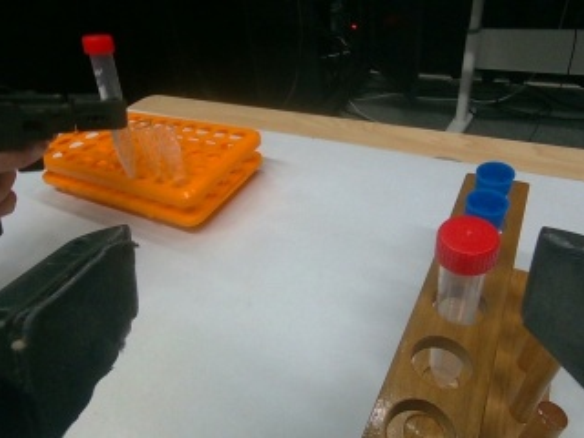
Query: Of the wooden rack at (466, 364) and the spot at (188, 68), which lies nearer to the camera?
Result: wooden rack at (466, 364)
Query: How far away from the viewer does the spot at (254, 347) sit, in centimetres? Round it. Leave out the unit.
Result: 27
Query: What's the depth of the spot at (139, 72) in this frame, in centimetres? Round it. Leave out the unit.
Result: 156
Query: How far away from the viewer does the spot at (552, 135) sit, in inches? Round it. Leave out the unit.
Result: 61
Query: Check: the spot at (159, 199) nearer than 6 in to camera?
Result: nope
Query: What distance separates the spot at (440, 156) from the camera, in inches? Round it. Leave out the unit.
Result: 18
